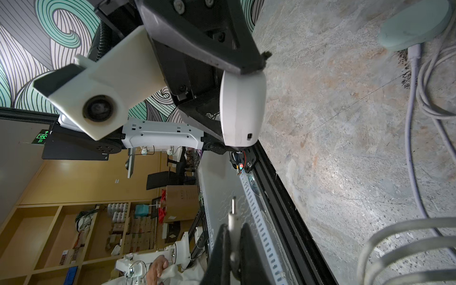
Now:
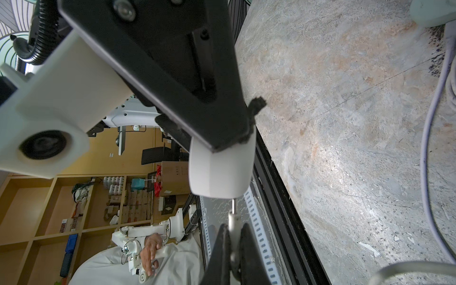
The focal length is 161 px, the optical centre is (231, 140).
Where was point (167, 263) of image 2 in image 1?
out of view
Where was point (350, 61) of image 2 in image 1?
[338, 81]
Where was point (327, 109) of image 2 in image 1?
[323, 122]
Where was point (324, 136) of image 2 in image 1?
[322, 146]
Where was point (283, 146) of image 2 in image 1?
[286, 159]
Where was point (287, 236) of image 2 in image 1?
[295, 247]
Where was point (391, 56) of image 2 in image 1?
[371, 75]
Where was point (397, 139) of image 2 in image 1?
[384, 143]
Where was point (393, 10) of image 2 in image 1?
[367, 39]
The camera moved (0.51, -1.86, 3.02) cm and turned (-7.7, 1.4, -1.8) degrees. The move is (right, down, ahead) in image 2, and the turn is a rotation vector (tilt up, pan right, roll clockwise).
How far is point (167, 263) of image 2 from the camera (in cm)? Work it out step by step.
Same point in image 1: out of view, so can't triangulate
Estimated depth ~ 81.2 cm
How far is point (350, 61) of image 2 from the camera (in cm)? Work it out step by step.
Same point in image 1: (338, 81)
Lens distortion: small, but non-square pixels can throw off triangulation
Estimated depth ~ 24.8 cm
